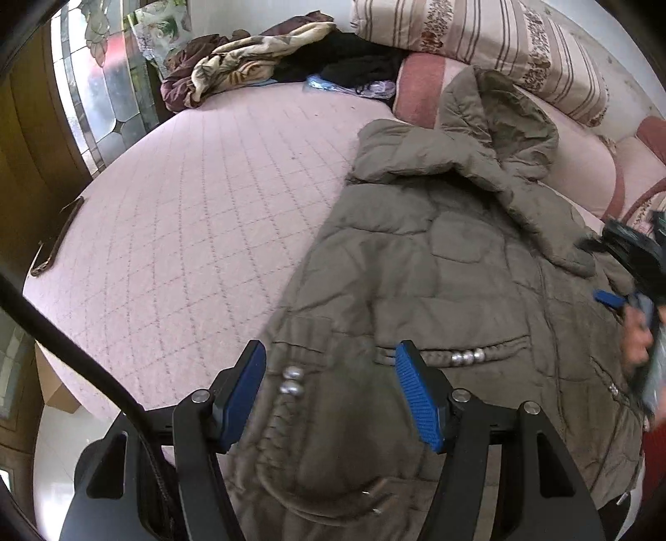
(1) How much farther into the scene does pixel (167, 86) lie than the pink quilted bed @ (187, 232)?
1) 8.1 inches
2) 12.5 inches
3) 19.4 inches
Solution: 1) 8.1 inches
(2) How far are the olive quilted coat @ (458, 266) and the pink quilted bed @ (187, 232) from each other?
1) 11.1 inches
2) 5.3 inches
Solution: 1) 11.1 inches
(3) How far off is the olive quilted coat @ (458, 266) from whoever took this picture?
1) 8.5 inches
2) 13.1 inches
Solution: 1) 8.5 inches
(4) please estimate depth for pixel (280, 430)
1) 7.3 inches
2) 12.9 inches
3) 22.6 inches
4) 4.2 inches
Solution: 4) 4.2 inches
